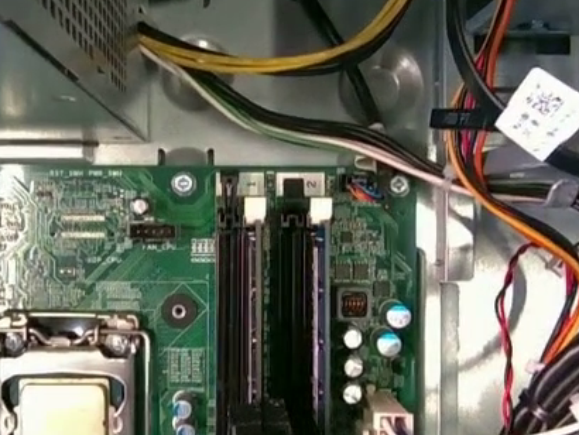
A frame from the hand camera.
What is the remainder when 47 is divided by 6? The remainder is 5
how far the silver processor socket located at (x=61, y=424) from the green motherboard located at (x=60, y=233) Roughly 6.3 cm in a straight line.
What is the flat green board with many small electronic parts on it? A computer motherboard
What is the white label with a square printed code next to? The white label is next to the orange and black cables on the right.
How much distance separates the camera from the silver processor socket located at (x=61, y=424)? Roughly 17.6 cm from the viewpoint.
Depth reading at the surface at (x=470, y=117)? About 16.2 cm.
I want to know how far the green motherboard located at (x=60, y=233) is from the camera. About 18.2 cm.
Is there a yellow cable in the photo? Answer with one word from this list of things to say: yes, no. Yes
